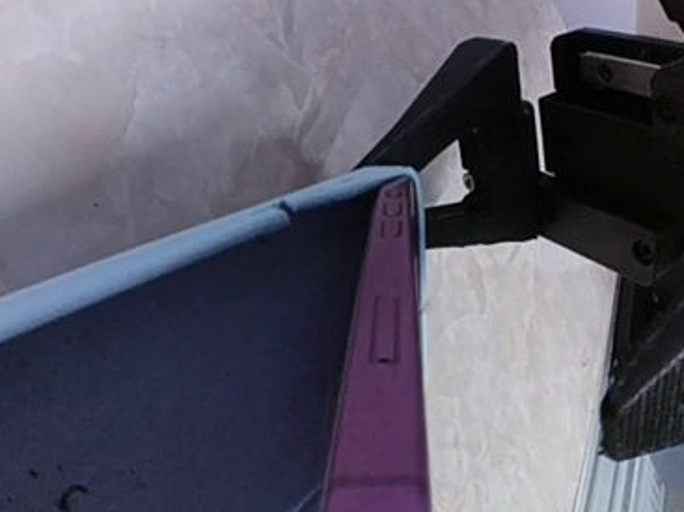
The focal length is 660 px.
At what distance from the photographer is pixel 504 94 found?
7.39 inches

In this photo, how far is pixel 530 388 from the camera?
0.27m

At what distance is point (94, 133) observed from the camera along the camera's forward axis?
135 millimetres

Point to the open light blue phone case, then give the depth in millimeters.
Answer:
(58,438), 100 millimeters

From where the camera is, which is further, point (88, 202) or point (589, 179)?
point (589, 179)

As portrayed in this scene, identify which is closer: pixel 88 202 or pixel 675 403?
pixel 675 403

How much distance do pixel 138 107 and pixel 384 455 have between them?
112mm

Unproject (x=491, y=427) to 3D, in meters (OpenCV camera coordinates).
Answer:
(0.055, 0.064, 0.237)

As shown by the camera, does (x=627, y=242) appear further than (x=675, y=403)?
Yes

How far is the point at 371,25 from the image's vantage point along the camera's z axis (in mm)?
243

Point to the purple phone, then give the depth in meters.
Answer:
(379, 419), 0.069 meters

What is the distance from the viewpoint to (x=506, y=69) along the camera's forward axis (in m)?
0.19

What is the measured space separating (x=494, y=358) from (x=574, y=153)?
9.4 centimetres

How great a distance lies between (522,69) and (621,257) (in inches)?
8.80

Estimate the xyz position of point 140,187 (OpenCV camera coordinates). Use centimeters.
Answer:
(-4.5, -1.5, 14.2)

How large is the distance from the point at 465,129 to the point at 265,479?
0.11 metres

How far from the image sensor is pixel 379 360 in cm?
7.8

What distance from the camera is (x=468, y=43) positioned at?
0.634 feet

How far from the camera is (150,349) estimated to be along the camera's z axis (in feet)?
0.37
